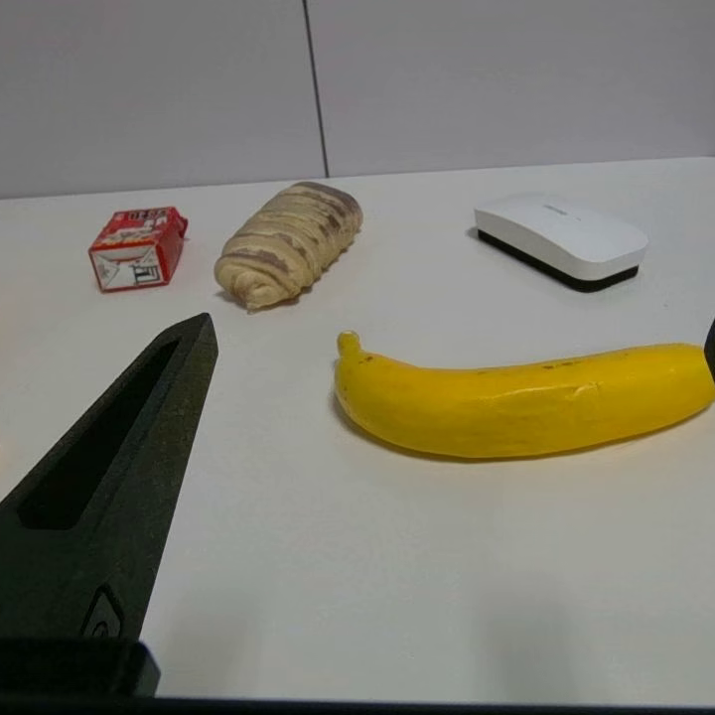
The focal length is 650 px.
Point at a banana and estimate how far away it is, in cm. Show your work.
Location: (519, 410)
Edge pixels: (335, 392), (706, 405)
Apparent size = sqrt((706 - 335)**2 + (405 - 392)**2) = 371 px
Physical size ~ 17.3 cm
Distance from the camera = focal length * physical size / apparent size = 650 * 17.3 / 371 = 30.3 cm
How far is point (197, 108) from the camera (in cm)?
62.3
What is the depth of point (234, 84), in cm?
61.0
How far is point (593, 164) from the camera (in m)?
0.640
